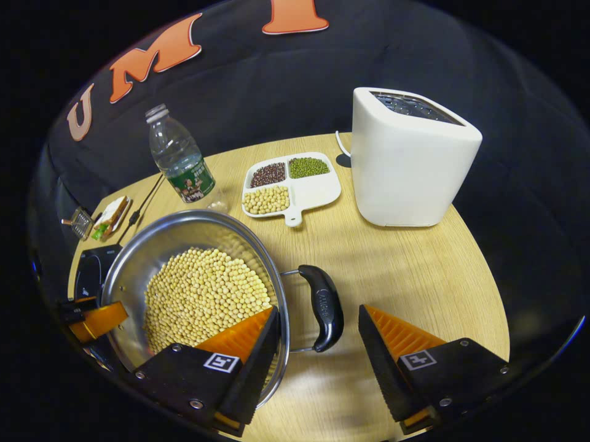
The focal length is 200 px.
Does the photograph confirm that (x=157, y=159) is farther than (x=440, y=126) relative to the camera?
Yes

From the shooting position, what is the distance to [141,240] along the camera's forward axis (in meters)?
0.193

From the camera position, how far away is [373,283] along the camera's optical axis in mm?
162

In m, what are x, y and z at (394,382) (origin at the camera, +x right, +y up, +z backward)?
(0.039, -0.072, -0.048)

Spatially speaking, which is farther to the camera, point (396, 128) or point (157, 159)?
point (157, 159)

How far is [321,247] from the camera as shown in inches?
7.92

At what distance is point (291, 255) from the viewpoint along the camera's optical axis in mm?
202

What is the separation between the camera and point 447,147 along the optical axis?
0.375 ft

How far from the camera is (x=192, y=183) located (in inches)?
8.28

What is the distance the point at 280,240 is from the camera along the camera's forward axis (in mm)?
217

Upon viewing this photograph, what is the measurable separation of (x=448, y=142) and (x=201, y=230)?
0.247m

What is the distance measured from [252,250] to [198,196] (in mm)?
117

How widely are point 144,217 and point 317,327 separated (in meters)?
0.398

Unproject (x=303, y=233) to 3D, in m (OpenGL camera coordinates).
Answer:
(0.009, -0.015, -0.218)

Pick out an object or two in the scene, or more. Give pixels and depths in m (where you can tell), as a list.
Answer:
- cooktop (88,270)
- tall white appliance (410,162): 0.137 m

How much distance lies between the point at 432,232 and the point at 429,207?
0.040m

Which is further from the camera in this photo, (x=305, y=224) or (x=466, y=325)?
(x=305, y=224)

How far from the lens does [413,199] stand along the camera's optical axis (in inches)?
6.50
